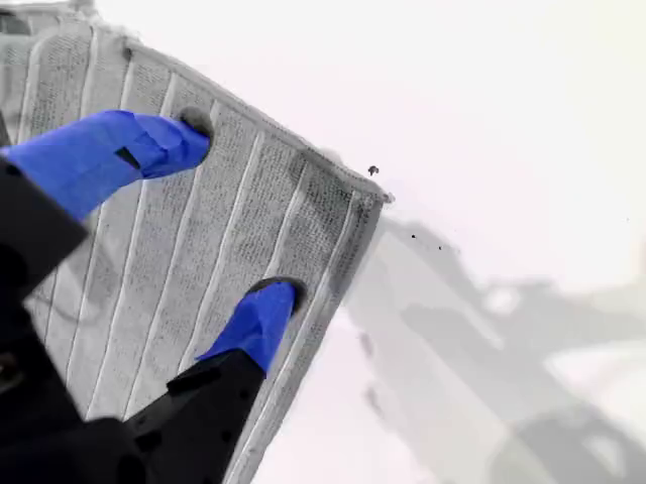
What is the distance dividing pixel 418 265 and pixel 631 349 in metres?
0.069

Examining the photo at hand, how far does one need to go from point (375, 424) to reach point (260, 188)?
4.25 inches

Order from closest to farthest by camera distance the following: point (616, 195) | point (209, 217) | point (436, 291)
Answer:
point (616, 195), point (436, 291), point (209, 217)

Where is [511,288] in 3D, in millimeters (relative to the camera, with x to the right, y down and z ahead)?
(61, 16, 152)

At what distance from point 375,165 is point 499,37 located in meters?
0.056

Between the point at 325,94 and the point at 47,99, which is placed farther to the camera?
the point at 47,99

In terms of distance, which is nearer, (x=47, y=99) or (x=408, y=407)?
(x=408, y=407)

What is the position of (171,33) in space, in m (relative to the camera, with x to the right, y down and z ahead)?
(-0.069, -0.092, 0.202)

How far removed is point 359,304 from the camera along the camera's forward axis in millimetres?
180

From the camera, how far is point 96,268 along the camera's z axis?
25.4 centimetres

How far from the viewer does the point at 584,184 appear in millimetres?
137

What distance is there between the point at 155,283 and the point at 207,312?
1.38 inches

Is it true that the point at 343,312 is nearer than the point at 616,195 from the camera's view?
No

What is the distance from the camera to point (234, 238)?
20.2 cm

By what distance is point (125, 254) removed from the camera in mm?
239

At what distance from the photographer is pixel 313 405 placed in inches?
7.84

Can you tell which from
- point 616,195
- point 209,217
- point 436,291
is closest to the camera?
point 616,195

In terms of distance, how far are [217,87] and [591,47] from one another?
13.6 centimetres

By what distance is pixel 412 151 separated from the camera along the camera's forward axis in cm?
16.1

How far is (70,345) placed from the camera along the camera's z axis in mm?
280

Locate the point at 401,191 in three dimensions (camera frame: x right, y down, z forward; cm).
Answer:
(2.7, -1.8, 16.5)

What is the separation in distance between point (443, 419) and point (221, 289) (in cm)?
11.0

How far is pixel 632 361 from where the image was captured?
0.456 ft
